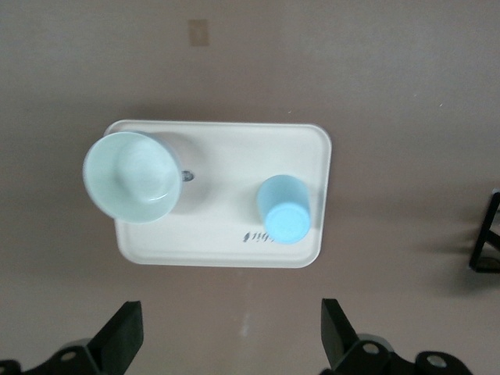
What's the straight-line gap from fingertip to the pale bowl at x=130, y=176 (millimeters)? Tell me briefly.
About 299 mm from the pale bowl at x=130, y=176.
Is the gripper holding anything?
No, nothing
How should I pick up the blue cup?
Grip its sides gently
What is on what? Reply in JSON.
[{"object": "pale mug", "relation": "on", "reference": "white tray"}, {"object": "light blue cup", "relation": "on", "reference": "white tray"}]
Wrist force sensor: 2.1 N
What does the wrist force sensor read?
The wrist force sensor reads 2.1 N.
